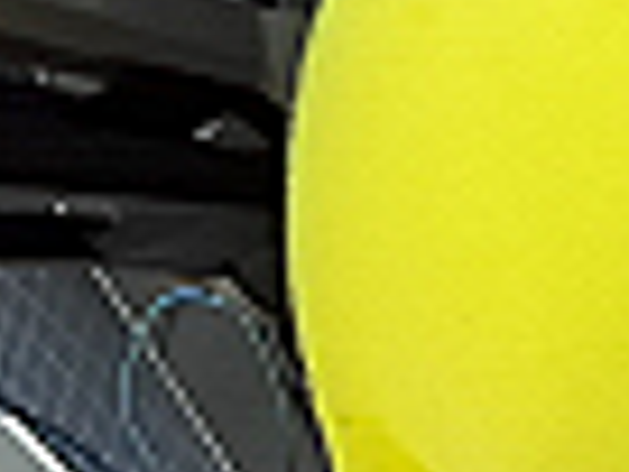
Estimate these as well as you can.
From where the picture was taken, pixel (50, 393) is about 123.3 centimetres away.
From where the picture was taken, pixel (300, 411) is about 51.3 centimetres away.
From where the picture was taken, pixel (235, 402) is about 54.5 centimetres away.
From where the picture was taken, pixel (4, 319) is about 128.3 centimetres away.
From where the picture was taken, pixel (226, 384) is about 54.8 centimetres away.
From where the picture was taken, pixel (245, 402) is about 54.0 centimetres away.
